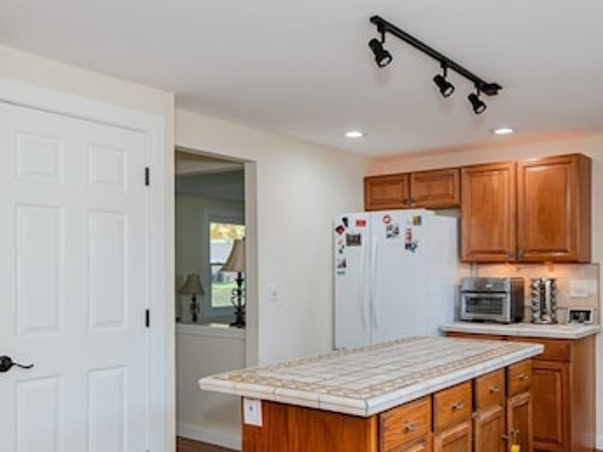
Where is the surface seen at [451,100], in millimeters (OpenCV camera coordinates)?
(868, -719, 3431)

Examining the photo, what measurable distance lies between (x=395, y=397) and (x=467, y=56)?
1618 millimetres

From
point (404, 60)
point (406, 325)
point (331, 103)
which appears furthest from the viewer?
point (406, 325)

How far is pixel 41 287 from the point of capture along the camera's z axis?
287 cm

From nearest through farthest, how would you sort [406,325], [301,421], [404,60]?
[301,421], [404,60], [406,325]

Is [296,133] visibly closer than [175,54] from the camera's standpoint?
No

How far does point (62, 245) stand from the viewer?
9.69 feet

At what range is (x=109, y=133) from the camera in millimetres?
3175

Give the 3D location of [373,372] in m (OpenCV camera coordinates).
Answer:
(0.28, 0.57, 2.29)

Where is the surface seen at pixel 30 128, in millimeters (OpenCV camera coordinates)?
(-1172, -419, 2893)

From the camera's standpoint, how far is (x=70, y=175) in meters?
3.01

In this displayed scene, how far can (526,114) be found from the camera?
367cm

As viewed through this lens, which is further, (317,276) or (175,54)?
(317,276)

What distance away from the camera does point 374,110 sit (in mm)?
3699

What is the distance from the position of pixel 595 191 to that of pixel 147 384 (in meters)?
3.30

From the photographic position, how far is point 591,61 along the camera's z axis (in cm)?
273

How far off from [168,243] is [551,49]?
2.17m

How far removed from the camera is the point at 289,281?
14.6 feet

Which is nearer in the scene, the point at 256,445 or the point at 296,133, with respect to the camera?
the point at 256,445

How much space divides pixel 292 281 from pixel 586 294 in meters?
2.19

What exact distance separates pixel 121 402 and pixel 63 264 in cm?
75

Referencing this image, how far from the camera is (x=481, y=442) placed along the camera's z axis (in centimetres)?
254

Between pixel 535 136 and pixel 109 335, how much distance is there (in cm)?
315
